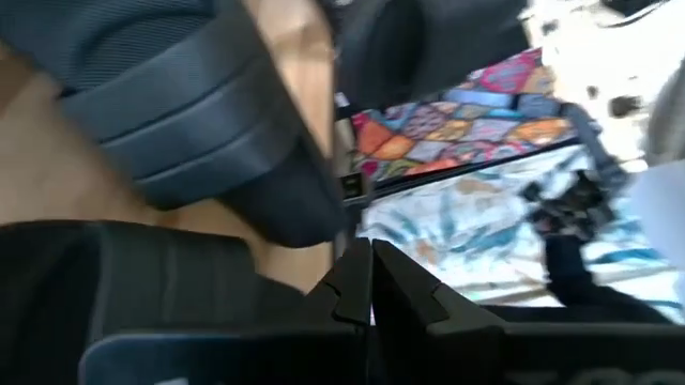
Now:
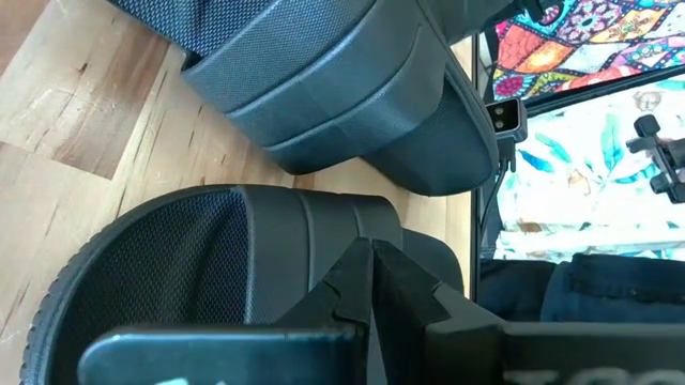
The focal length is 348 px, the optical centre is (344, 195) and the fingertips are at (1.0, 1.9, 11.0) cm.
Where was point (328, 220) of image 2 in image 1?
[188, 252]
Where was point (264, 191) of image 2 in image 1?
[125, 226]
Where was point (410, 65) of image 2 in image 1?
[271, 121]
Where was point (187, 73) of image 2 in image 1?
[64, 100]
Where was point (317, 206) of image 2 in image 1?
[179, 242]
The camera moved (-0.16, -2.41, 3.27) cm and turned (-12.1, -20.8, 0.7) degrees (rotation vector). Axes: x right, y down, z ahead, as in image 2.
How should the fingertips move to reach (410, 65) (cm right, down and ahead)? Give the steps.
Same point in image 1: (271, 121)
Lens distortion: small
Without the rotation = (271, 121) rotated by (12.1, 20.8, -0.7) degrees = (397, 40)
Parallax in y = 40 − 65 = -25 px
Pixels from centre = 40 − 195 = -155 px
Depth = (focal length × move down − pixels from centre × move ahead) ÷ parallax = (348 × (-2.41) − (-155) × 3.27) ÷ (-25) = (-838.68 − (-506.85)) ÷ (-25) = -331.83 ÷ (-25) = 13.3 cm
Right of the camera = (x − centre x) × depth ÷ focal length = (410 − 344) × 13.3 ÷ 348 = 2.5 cm
Down from the camera = (y − centre y) × depth ÷ focal length = (65 − 195) × 13.3 ÷ 348 = -5.0 cm
Offset = (right, down, depth) − fingertips = (2.5, -5.0, 13.3) − (1.0, 1.9, 11.0) = (1.5, -6.9, 2.3) cm
Would the fingertips close on that exact spot? no
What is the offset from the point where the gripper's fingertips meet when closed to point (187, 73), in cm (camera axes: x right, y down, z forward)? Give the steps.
Same point in image 1: (64, 100)
Lens distortion: small, but there's too little parallax to triangulate reliably
Depth ≈ 14.1 cm
Right of the camera = (x − centre x) × depth ÷ focal length = (187 − 344) × 14.1 ÷ 348 = -6.4 cm
Down from the camera = (y − centre y) × depth ÷ focal length = (73 − 195) × 14.1 ÷ 348 = -4.9 cm
Offset = (right, down, depth) − fingertips = (-6.4, -4.9, 14.1) − (1.0, 1.9, 11.0) = (-7.4, -6.8, 3.1) cm
Would the fingertips close on that exact spot? no
